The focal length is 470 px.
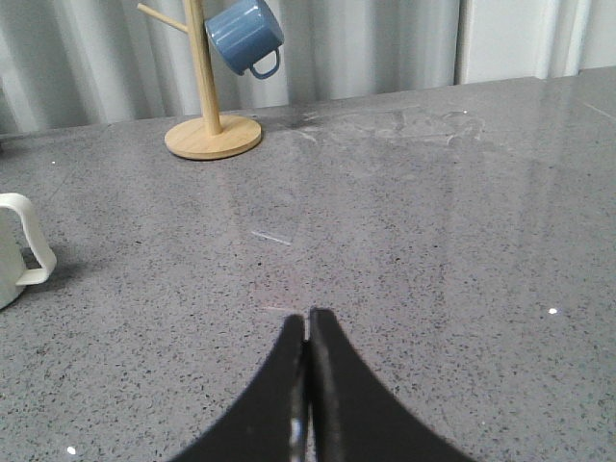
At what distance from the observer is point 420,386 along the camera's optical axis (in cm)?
28.1

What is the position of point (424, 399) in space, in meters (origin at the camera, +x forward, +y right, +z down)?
(0.273, 0.069, 0.103)

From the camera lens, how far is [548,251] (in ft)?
1.247

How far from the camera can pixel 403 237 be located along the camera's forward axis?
0.413 metres

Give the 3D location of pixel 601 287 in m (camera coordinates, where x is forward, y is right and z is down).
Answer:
(0.341, 0.211, 0.048)

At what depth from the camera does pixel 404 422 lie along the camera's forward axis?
69 mm

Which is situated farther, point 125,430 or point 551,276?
point 551,276

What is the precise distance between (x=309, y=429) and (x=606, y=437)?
23.5 cm

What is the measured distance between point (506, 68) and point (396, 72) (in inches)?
6.81

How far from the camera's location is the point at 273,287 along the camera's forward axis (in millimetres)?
368

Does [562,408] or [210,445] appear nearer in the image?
[210,445]

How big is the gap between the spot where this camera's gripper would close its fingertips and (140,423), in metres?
0.205

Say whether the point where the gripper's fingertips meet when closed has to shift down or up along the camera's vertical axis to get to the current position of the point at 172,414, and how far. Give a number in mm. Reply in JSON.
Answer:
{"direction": "down", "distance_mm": 81}

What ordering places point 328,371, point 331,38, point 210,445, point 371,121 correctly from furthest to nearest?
point 331,38 → point 371,121 → point 328,371 → point 210,445

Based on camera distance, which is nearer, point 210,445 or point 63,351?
point 210,445

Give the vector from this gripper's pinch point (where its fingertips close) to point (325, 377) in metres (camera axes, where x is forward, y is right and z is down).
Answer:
(-0.032, 0.001, -0.004)

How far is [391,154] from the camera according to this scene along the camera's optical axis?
0.560 m

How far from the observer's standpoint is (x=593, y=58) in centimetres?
76.2

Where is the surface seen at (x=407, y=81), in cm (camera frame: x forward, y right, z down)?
(77.5, 16.7, -22.6)

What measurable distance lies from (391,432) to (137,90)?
74.9cm

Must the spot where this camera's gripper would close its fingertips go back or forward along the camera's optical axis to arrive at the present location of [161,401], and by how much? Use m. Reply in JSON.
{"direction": "forward", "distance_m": 0.170}

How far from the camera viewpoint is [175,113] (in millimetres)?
754

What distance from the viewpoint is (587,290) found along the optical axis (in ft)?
1.113

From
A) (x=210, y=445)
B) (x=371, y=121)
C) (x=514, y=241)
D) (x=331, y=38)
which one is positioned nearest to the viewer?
(x=210, y=445)

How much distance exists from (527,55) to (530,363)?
0.611 m

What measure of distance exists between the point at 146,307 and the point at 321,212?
0.605 ft

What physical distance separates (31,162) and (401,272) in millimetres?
517
